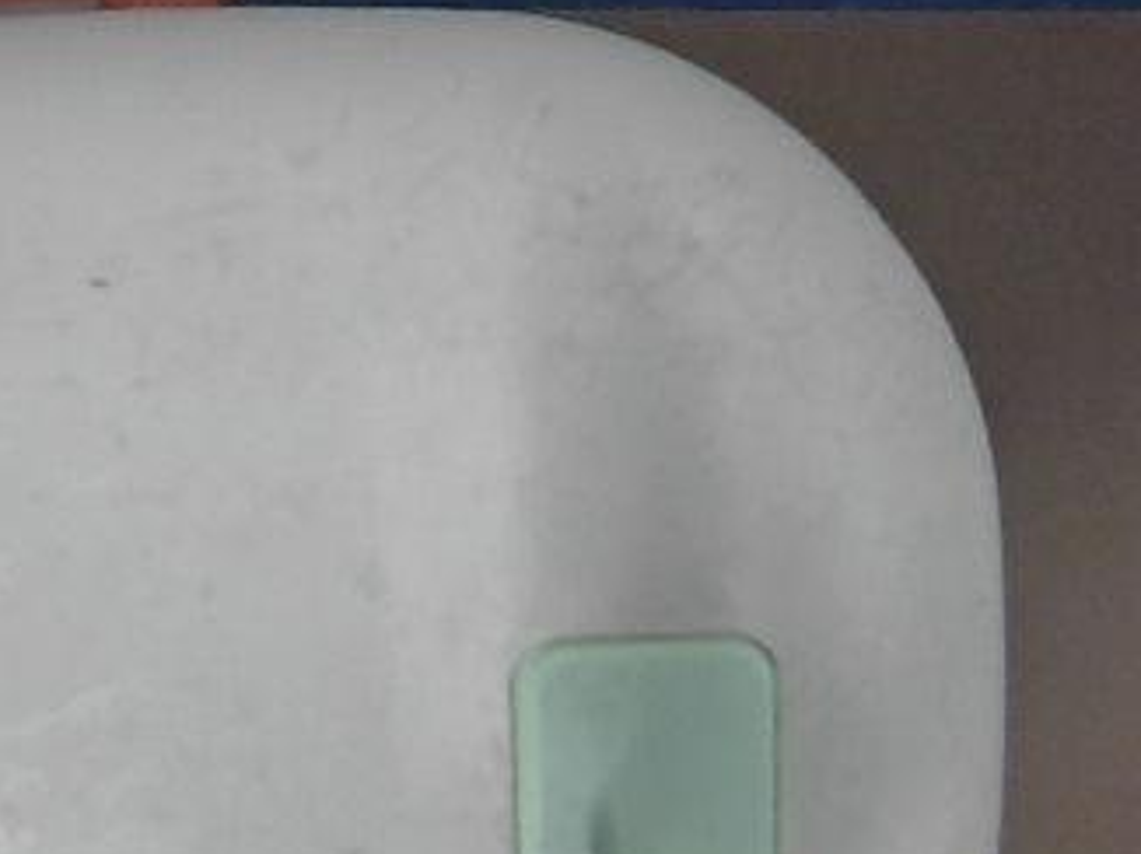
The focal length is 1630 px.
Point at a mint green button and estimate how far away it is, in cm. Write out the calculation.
Location: (642, 733)
Edge pixels: (518, 840), (773, 835)
Apparent size = sqrt((773 - 518)**2 + (840 - 835)**2) = 255 px
True size ~ 2.5 cm
Distance = focal length * true size / apparent size = 1630 * 2.5 / 255 = 16.0 cm
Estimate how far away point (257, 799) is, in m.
0.163
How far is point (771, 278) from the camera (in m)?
0.155
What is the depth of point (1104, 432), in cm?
33.6
